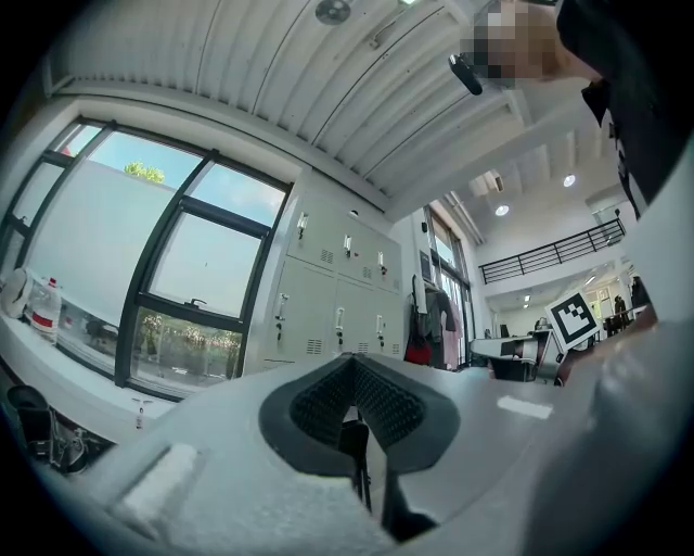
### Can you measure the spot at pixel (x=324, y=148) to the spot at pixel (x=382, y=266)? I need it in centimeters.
Close to 147.4 cm.

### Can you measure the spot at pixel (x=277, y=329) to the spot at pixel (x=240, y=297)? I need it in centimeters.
Close to 79.8 cm.

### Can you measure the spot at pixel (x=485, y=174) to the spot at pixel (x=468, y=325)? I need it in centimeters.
Close to 449.4 cm.

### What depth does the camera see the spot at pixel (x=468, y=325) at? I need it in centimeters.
Maybe 412.8 cm.

